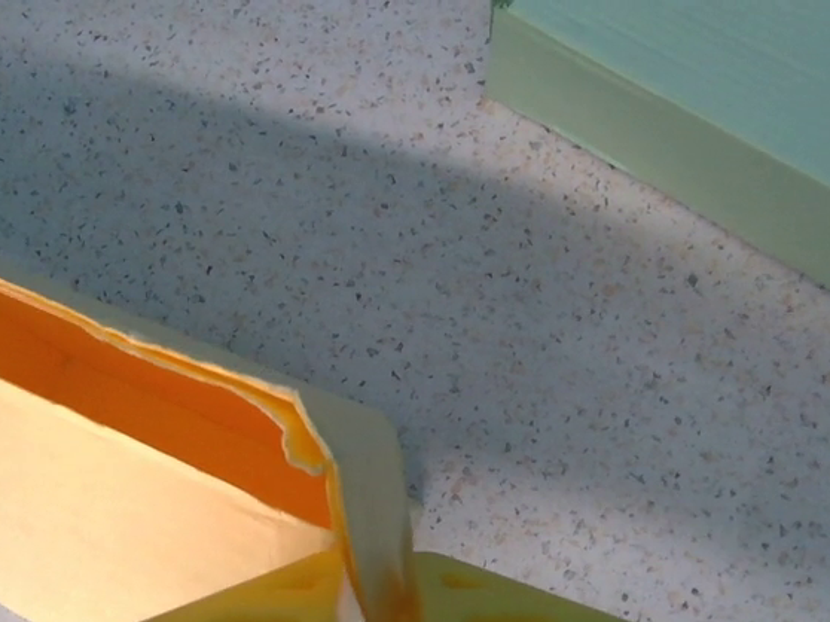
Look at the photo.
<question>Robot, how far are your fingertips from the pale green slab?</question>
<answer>15.9 cm.</answer>
